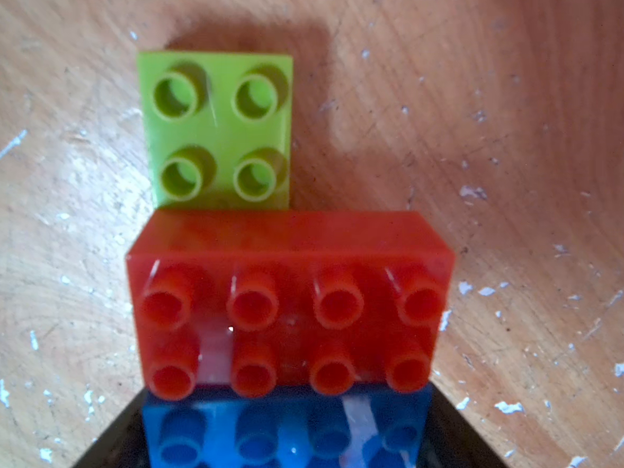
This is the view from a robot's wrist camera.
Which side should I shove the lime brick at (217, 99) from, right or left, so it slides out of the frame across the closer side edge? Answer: Right.
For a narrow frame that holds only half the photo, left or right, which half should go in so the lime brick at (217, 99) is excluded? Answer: Right.
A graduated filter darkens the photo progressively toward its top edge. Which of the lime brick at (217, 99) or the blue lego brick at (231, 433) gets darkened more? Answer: The lime brick.
